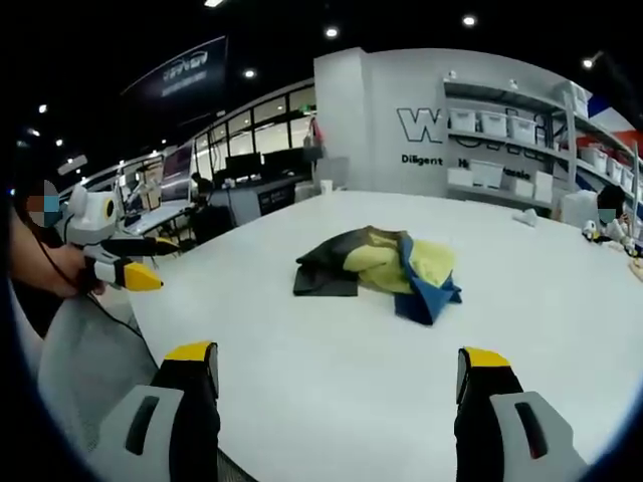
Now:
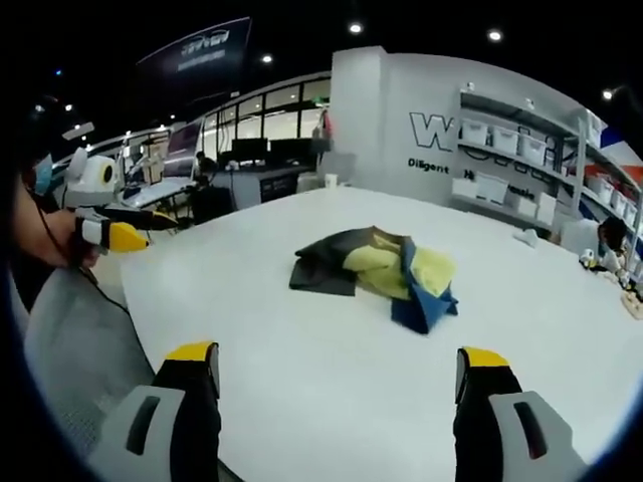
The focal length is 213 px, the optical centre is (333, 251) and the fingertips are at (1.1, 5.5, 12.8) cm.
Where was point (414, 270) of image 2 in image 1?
[414, 263]
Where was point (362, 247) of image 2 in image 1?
[360, 247]
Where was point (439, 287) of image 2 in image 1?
[440, 277]
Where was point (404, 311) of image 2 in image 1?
[407, 305]
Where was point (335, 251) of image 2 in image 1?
[334, 254]
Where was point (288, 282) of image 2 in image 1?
[292, 289]
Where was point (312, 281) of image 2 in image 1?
[315, 286]
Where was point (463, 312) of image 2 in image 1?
[467, 300]
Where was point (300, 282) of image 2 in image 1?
[304, 288]
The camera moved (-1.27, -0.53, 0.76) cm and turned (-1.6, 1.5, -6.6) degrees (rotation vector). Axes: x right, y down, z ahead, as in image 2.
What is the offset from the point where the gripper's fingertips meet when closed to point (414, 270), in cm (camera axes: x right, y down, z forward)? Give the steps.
In image 1: (414, 263)
Lens distortion: small
With the camera's turn undone = (414, 263) rotated by (1.6, -1.5, 6.6) degrees = (406, 266)
Shift in x = 406 - 414 = -8 px, too small to triangulate
Estimated depth ≈ 33.0 cm
Right of the camera ≈ 13.4 cm
Down from the camera ≈ 3.1 cm
From the fingertips = (right, down, depth) - fingertips = (13.4, 3.1, 33.0) - (1.1, 5.5, 12.8) = (12.3, -2.4, 20.2) cm
Would closing now pinch that exact spot? no
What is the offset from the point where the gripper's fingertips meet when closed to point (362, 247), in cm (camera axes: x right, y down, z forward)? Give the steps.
In image 1: (360, 247)
Lens distortion: small
With the camera's turn undone = (360, 247) rotated by (1.6, -1.5, 6.6) degrees = (355, 244)
Shift in x = 355 - 362 = -7 px, too small to triangulate
Estimated depth ≈ 36.7 cm
Right of the camera = (x - centre x) × depth / focal length = (362 - 333) × 36.7 / 213 = 5.0 cm
Down from the camera = (y - centre y) × depth / focal length = (247 - 251) × 36.7 / 213 = -0.7 cm
From the fingertips = (right, down, depth) - fingertips = (5.0, -0.7, 36.7) - (1.1, 5.5, 12.8) = (3.9, -6.2, 23.9) cm
Would closing now pinch that exact spot? no
